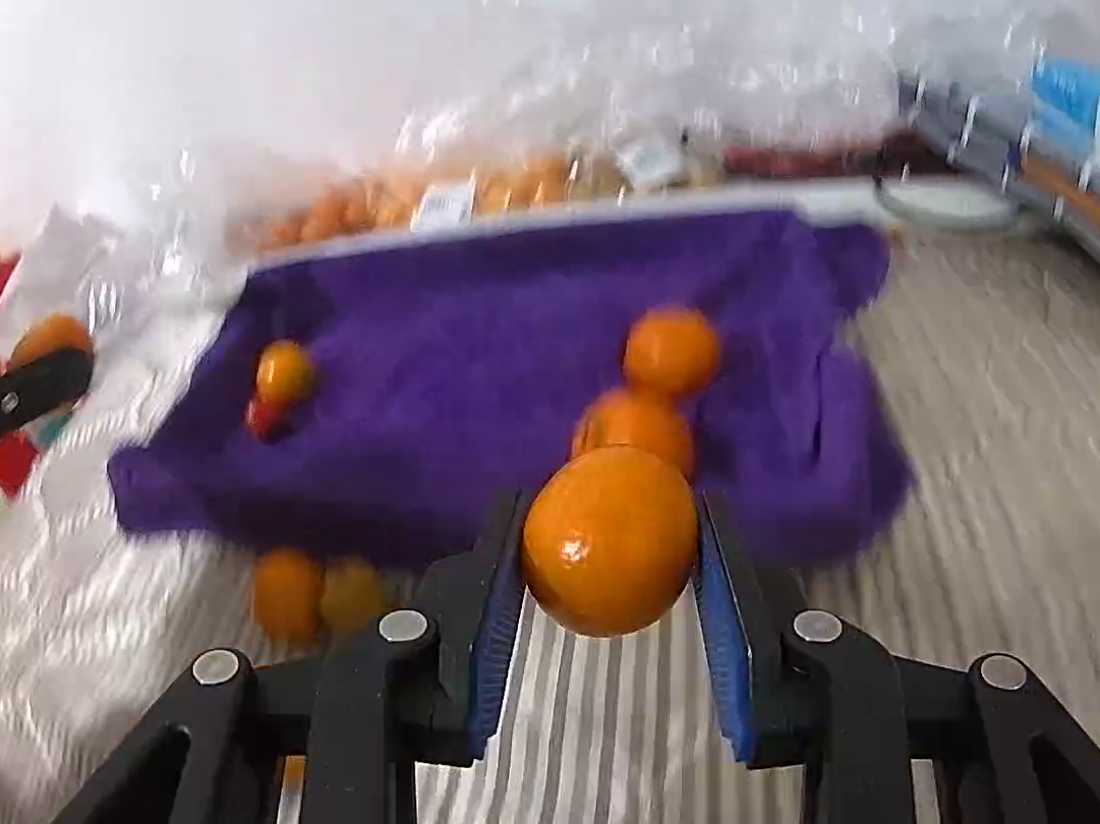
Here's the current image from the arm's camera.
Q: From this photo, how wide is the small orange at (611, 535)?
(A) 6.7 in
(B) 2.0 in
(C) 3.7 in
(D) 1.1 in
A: D
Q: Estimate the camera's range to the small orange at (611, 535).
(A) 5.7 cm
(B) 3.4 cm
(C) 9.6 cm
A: C
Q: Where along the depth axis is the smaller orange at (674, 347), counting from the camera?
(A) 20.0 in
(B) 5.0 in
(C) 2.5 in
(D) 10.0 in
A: D
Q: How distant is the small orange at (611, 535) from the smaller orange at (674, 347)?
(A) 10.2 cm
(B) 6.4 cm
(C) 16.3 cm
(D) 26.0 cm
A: C
